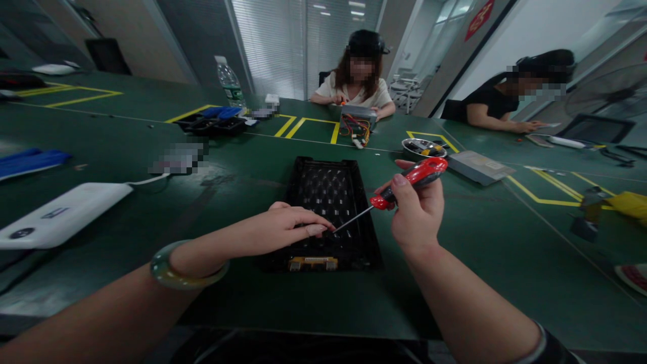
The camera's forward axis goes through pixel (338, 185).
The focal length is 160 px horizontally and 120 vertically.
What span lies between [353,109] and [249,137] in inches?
18.93

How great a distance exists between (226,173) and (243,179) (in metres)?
0.058

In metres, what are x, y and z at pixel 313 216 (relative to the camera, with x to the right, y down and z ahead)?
(-0.037, 0.062, 0.235)

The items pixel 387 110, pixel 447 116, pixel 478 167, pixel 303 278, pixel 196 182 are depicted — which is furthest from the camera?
pixel 447 116

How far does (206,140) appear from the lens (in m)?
0.510

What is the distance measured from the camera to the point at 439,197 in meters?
0.183

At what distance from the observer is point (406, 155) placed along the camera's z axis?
1.958 ft

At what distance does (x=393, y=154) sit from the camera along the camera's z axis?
0.596 m

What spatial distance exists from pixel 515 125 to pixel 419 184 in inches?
59.20

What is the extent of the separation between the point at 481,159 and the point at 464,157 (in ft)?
0.228

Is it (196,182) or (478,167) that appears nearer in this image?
(196,182)

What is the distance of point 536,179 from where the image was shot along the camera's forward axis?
0.615m

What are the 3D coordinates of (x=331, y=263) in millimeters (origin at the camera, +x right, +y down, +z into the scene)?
(-10, 161, 244)

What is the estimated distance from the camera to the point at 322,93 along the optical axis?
3.394ft

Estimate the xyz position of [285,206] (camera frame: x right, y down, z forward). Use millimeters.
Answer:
(-92, 48, 273)

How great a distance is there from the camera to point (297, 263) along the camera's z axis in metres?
0.238

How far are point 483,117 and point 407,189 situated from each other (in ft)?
4.528

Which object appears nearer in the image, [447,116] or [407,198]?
[407,198]

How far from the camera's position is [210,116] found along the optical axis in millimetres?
570

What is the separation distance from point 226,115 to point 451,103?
161.4cm

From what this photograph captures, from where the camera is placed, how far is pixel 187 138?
51.6 cm

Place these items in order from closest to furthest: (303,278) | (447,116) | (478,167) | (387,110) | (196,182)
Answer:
(303,278) → (196,182) → (478,167) → (387,110) → (447,116)
